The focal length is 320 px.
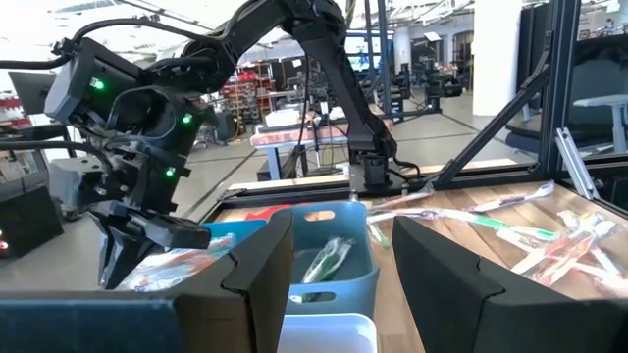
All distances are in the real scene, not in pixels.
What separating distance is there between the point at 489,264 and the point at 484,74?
5.749 meters

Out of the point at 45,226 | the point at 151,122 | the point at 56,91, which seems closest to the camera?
the point at 56,91

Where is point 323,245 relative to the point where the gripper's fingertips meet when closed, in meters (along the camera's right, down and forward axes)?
(0.002, 0.087, 0.398)

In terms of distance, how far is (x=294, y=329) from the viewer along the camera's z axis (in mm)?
292

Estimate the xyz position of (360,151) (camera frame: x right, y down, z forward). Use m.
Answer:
(0.097, -0.060, 0.694)

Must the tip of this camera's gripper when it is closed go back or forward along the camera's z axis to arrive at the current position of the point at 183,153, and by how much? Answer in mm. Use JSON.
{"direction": "forward", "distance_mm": 230}

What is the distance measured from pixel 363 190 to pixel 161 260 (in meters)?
0.431

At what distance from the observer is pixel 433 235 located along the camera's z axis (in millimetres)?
87

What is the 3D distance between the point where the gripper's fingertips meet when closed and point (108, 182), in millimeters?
260

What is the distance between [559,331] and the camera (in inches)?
1.68

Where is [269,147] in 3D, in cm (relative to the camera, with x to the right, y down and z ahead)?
(-26.1, -17.6, 178.2)

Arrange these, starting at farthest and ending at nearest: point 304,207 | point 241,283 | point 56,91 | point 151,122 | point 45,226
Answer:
point 45,226, point 304,207, point 151,122, point 56,91, point 241,283

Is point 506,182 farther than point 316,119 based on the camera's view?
No

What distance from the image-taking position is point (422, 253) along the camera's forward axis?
0.082 meters

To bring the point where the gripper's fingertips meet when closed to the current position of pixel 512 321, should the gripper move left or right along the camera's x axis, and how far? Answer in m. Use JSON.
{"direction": "right", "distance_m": 0.022}

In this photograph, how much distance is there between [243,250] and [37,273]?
316.3 cm

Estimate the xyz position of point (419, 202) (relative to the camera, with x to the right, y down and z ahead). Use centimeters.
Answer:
(21.1, 4.8, 64.7)

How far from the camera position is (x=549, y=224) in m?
0.504

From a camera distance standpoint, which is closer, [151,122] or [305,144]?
[151,122]

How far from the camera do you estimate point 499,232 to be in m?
0.486

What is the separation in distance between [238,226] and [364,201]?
11.50 inches

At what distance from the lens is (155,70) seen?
0.314 metres

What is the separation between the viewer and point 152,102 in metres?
0.317

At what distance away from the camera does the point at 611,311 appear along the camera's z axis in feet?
0.119

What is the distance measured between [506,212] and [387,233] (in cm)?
22.0

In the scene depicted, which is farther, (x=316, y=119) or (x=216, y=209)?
(x=316, y=119)

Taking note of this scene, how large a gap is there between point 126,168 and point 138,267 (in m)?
0.149
